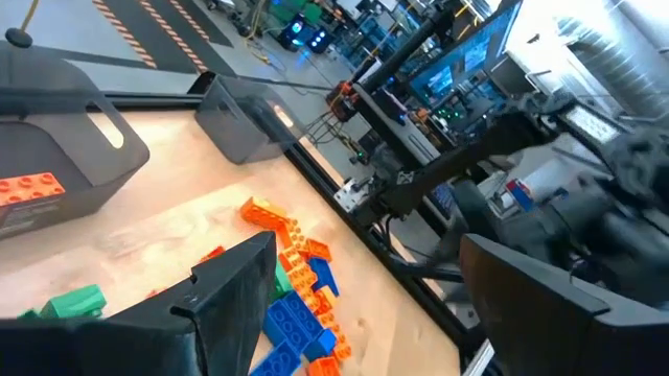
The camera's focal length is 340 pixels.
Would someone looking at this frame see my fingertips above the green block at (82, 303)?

yes

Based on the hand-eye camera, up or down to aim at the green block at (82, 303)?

down

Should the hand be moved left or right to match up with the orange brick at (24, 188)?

left

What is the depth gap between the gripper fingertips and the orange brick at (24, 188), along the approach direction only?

17.2 centimeters

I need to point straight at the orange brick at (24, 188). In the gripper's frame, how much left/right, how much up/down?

left: 27.8 centimeters, then down: 4.0 centimeters

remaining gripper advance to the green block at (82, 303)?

11.4 centimeters

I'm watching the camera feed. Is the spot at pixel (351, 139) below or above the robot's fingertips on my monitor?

above

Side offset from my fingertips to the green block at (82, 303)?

left: 20.6 centimeters

